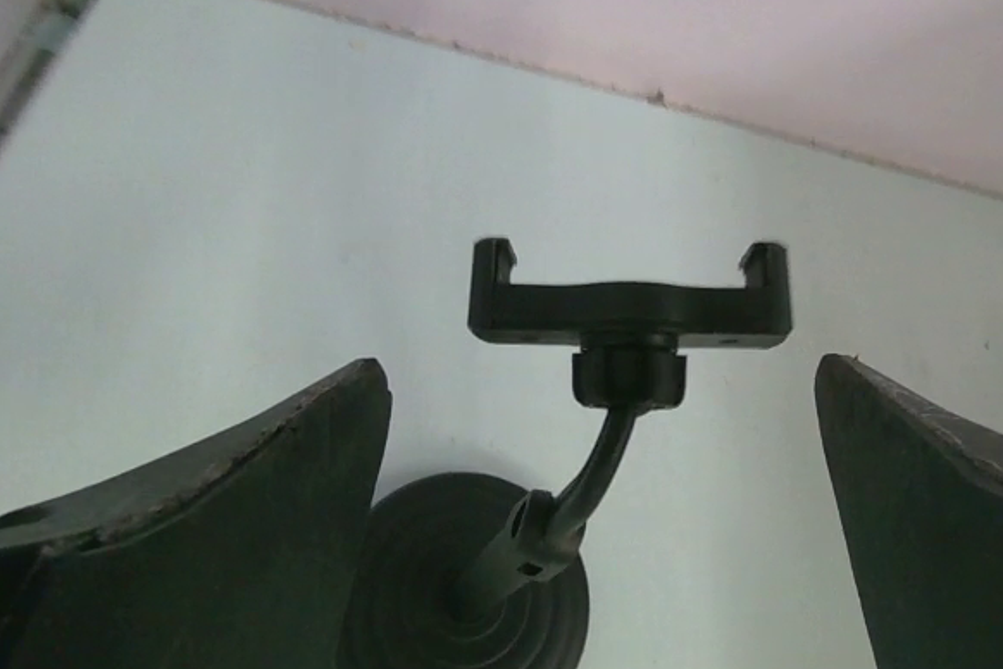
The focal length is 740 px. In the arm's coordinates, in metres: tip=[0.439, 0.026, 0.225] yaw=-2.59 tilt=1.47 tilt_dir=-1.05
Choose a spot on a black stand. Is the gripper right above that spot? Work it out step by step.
Black stand: pixel (467, 600)
Spot straight below the gripper: (455, 576)
Error right in the image: about 0.004 m
Error up in the image: about -0.013 m
Image right, in the arm's axes = (cos(yaw), sin(yaw)) = (cos(-2.59), sin(-2.59)) = (-0.852, -0.524)
Image up, in the arm's axes = (-sin(yaw), cos(yaw)) = (0.524, -0.852)
Move = error right * image right + error up * image up = 0.004 * (-0.852, -0.524) + (-0.013) * (0.524, -0.852) = (-0.010, 0.009) m
New position = tip + move = (0.439, 0.026) + (-0.010, 0.009) = (0.429, 0.035) m
Distance to move = sqrt((-0.010)^2 + 0.009^2) = 0.013 m
Lined up (within 0.02 m)? 0.013 < 0.02, so yes
